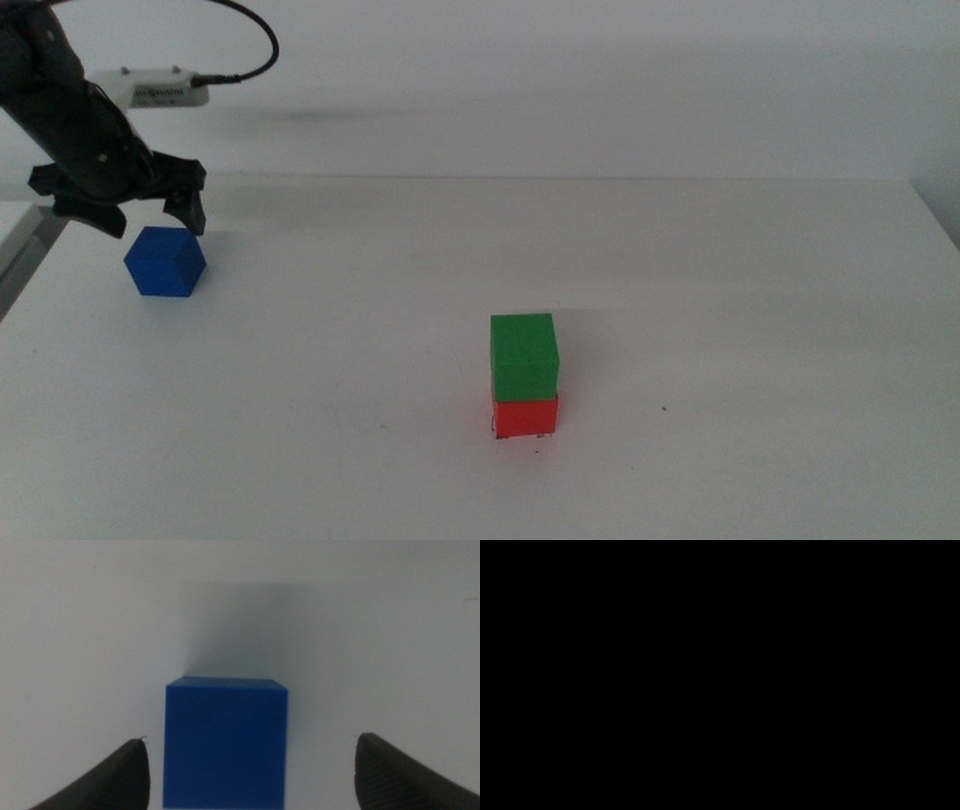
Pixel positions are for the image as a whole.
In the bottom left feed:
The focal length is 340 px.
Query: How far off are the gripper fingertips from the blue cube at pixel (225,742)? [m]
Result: The blue cube at pixel (225,742) is 0.03 m away.
